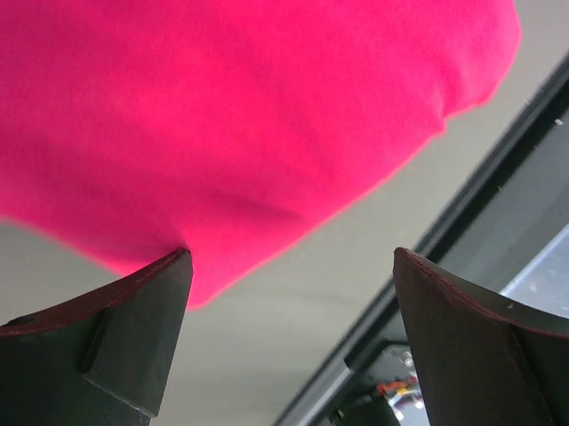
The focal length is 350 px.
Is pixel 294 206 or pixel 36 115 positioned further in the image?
pixel 294 206

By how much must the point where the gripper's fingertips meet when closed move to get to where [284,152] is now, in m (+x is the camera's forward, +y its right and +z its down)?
(0.012, -0.003, -0.048)

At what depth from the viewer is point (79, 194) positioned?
0.15 meters

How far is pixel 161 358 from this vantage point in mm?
116

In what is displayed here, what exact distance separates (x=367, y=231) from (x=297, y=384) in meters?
0.18

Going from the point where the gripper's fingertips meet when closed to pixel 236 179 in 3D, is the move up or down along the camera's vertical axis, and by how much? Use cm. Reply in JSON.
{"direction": "up", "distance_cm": 3.5}

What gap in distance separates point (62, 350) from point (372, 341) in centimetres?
30.7

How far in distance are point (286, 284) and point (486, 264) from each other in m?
0.19

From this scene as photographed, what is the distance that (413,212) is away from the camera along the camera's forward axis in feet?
0.81

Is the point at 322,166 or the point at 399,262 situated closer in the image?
the point at 399,262

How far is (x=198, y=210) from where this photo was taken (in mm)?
168

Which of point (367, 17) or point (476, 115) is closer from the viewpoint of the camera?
point (367, 17)

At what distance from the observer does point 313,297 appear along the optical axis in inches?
10.33

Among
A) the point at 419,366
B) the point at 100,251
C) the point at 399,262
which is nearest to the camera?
the point at 419,366

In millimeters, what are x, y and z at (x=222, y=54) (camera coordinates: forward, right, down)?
(131, -25, -60)

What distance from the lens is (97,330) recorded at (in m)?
0.08

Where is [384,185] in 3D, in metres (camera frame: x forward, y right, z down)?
(0.223, 0.061, -0.018)

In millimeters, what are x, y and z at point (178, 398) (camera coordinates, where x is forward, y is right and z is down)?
(276, -89, 148)

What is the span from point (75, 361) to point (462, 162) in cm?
24.0

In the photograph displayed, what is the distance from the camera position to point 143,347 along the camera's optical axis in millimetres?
102

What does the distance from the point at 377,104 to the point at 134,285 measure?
0.13m

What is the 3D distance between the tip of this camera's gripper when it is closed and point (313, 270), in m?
0.10

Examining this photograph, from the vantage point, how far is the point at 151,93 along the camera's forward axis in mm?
133

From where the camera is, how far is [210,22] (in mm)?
123

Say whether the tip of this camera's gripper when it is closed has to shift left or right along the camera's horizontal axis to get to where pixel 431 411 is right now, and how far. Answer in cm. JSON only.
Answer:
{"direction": "right", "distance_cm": 4.4}

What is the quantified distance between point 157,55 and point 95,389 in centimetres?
10.9

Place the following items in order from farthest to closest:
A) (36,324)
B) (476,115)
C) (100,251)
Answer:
1. (476,115)
2. (100,251)
3. (36,324)
